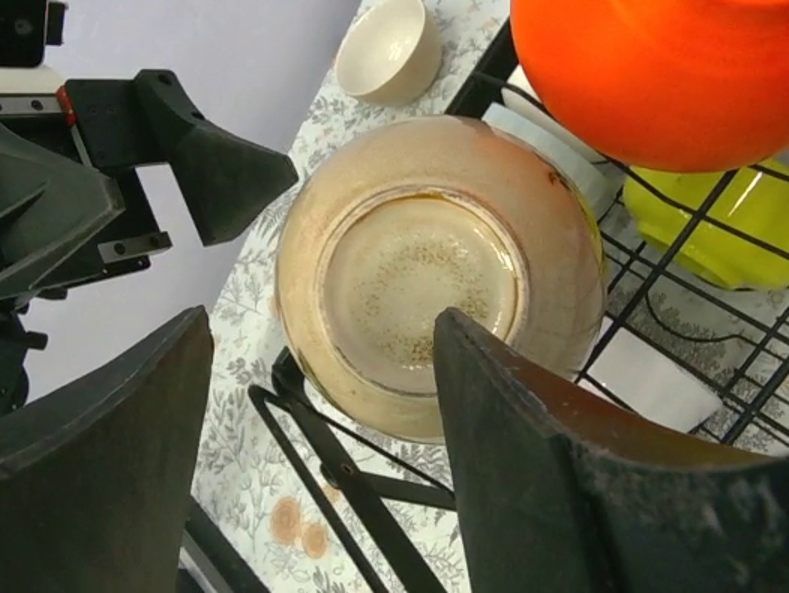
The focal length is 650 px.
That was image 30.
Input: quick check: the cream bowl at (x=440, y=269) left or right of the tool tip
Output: Right
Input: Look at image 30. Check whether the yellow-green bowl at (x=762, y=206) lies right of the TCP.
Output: Yep
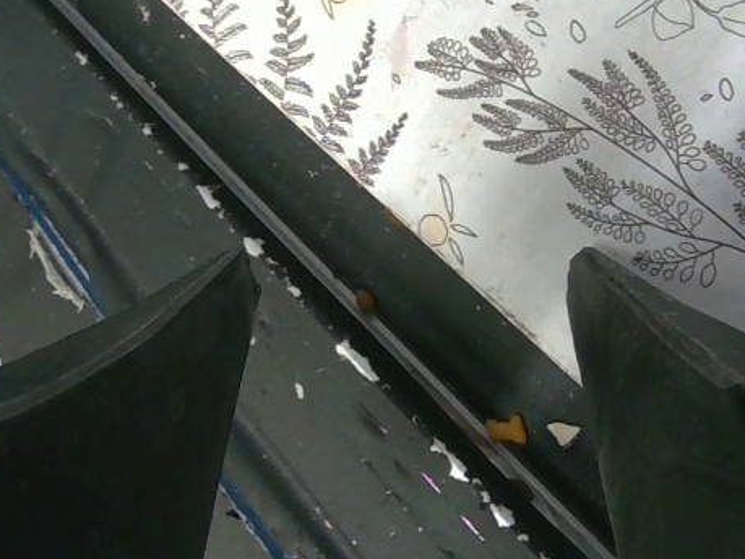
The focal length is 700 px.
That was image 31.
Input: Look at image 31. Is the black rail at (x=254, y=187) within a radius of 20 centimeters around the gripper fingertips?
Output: Yep
